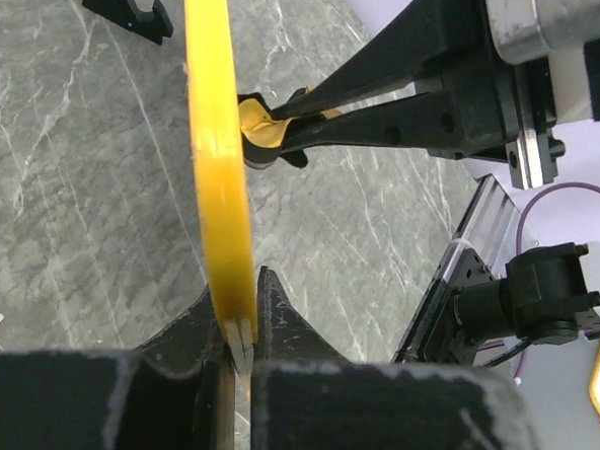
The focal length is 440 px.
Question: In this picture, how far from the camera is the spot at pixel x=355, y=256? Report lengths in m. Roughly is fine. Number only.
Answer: 0.45

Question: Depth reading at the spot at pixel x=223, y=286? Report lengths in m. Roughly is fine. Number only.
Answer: 0.07

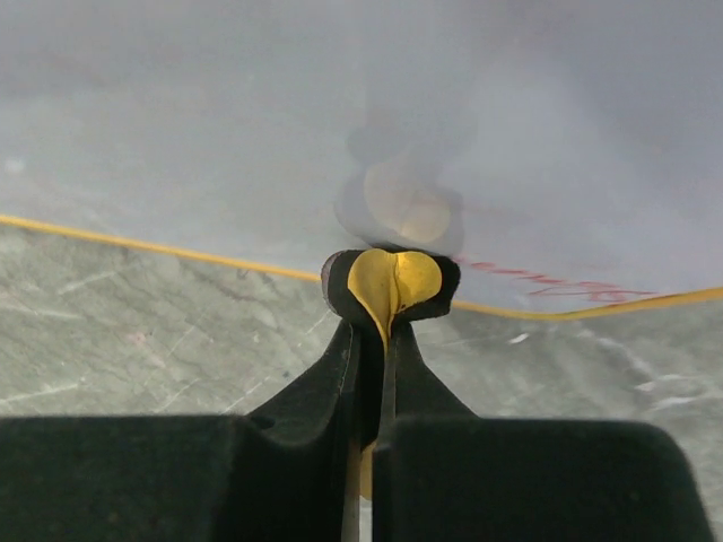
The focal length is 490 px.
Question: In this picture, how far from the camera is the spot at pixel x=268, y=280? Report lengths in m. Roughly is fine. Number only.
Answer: 0.23

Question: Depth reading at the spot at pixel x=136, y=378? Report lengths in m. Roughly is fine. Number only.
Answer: 0.25

